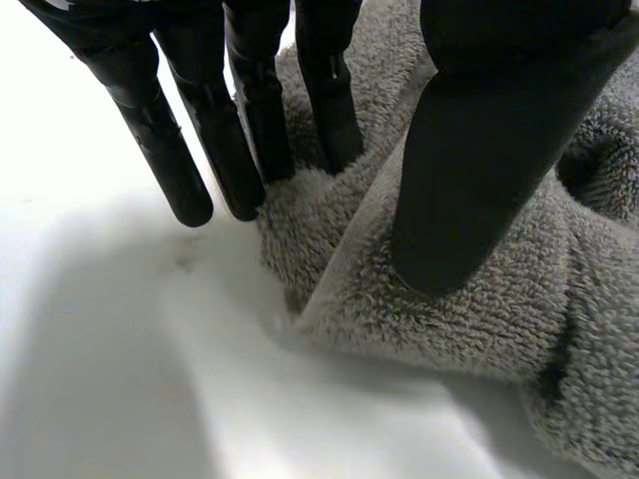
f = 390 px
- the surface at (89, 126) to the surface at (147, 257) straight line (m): 0.146
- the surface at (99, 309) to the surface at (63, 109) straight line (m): 0.199
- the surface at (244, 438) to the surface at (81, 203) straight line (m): 0.181
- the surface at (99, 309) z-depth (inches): 8.3
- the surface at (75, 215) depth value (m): 0.245
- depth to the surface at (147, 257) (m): 0.235
